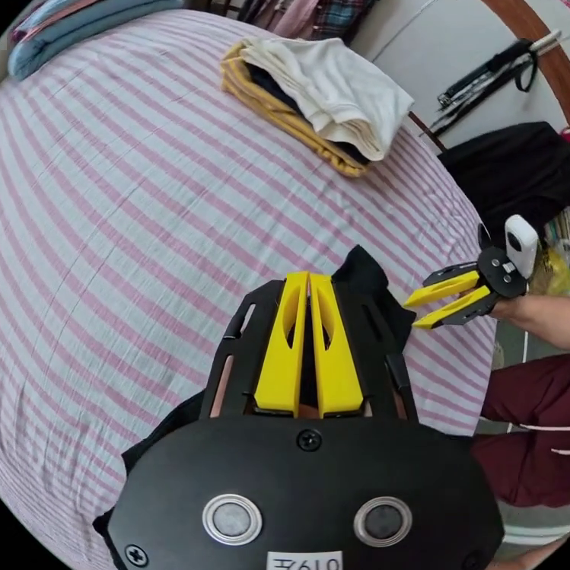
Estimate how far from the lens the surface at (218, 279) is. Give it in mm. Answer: about 286 mm
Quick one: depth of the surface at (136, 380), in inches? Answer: about 8.9 in
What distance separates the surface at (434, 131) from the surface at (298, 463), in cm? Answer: about 165.5 cm
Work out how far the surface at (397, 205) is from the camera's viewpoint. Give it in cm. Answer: about 42.8 cm
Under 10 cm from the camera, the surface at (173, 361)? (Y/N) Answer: N
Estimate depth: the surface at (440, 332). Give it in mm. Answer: about 417 mm
